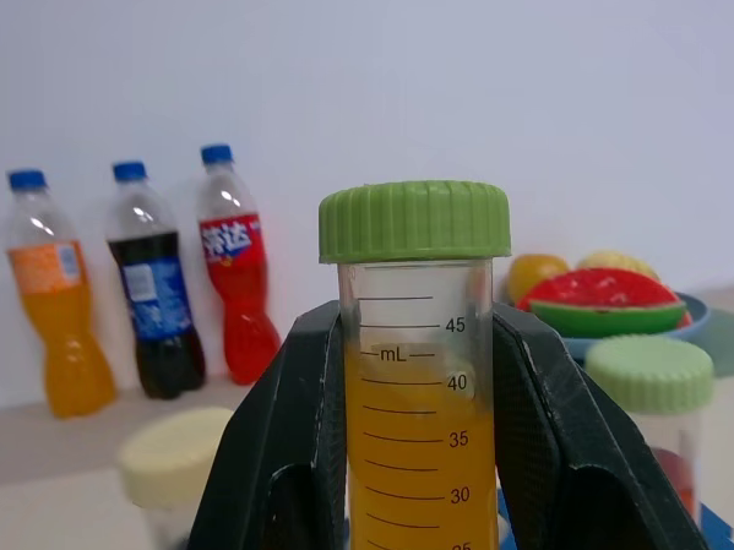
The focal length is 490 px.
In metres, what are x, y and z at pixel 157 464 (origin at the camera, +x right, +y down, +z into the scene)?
(-0.058, 0.053, 0.135)

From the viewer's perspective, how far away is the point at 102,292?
531 millimetres

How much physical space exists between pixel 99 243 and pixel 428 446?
531mm

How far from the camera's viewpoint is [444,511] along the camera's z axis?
8.7 centimetres

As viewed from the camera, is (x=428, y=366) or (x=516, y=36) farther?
(x=516, y=36)

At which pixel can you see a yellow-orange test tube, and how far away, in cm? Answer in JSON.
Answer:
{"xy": [417, 403], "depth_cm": 8.6}

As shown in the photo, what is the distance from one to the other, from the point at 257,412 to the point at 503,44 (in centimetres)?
57.8

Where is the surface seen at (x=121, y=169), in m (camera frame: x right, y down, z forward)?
(-0.244, -0.105, 0.485)

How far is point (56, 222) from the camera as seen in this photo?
0.487 m

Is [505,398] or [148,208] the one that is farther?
[148,208]

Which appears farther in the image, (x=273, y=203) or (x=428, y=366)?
(x=273, y=203)

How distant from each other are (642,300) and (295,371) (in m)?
0.464

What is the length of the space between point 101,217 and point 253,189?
16.3 cm

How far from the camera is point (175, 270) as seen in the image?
0.507 metres

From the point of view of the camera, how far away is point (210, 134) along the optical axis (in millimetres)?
518

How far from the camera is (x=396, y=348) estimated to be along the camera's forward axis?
87mm

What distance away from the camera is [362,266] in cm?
8.8

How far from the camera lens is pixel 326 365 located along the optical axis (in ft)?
0.261
